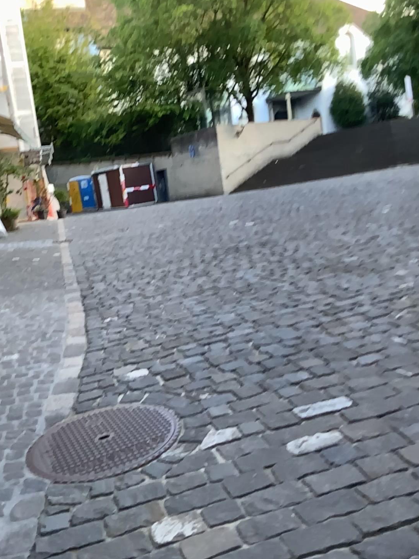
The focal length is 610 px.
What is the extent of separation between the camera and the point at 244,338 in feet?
12.7

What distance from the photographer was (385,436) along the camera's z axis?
247 cm

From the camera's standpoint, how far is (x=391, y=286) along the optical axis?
446 cm

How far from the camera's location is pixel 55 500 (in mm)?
2371

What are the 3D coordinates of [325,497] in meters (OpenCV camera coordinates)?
(0.39, 0.74, 2.14)

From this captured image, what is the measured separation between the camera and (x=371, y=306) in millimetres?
4089

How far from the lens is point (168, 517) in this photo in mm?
2162

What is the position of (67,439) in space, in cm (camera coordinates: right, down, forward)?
(-66, 74, 285)

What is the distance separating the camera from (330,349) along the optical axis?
3.45 meters

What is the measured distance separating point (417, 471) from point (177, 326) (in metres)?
2.32

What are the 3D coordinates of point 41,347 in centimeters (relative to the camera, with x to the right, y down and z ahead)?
(-118, 47, 428)

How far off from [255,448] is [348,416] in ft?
1.44

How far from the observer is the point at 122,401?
3214 millimetres

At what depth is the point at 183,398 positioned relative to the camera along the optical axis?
10.3 feet
